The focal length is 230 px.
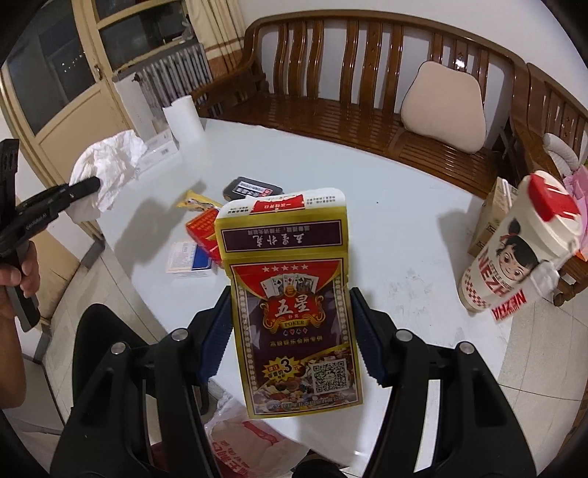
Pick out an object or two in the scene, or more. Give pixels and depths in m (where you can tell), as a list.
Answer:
- tall Nezha cup (515, 250)
- tissue (107, 162): 0.178 m
- black packet (254, 188): 0.370 m
- red box (202, 228): 0.307 m
- red-printed plastic bag (243, 441)

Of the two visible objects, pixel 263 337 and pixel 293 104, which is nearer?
pixel 263 337

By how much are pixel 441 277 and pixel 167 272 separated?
400 millimetres

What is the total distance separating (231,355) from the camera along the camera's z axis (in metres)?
0.245

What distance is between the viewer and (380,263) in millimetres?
290

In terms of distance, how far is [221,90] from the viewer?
1.081 meters

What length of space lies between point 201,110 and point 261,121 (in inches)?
14.54

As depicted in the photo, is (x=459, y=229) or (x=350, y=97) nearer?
(x=459, y=229)

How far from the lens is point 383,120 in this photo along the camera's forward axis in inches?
37.21

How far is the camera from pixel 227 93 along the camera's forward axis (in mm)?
1145

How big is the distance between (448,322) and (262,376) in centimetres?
25.4

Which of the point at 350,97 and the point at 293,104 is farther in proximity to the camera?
the point at 293,104

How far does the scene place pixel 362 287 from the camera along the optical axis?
27.4 centimetres

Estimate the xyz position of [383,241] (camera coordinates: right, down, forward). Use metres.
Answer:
(0.128, 0.007, 0.309)

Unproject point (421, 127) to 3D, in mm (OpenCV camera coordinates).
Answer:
(560, -480, 797)

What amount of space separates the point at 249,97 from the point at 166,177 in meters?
1.185

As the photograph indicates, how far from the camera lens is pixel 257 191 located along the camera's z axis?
36.5cm

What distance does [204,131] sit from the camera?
1.975 feet
